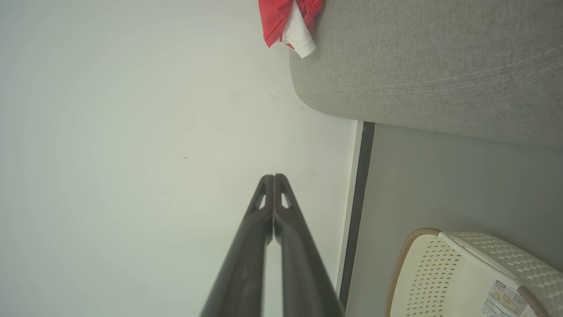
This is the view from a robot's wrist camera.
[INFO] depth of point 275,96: 614 millimeters
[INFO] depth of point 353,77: 243 millimeters
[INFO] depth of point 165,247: 662 millimeters
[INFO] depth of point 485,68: 127 millimeters
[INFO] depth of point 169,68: 534 millimeters
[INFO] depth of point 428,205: 502 millimeters
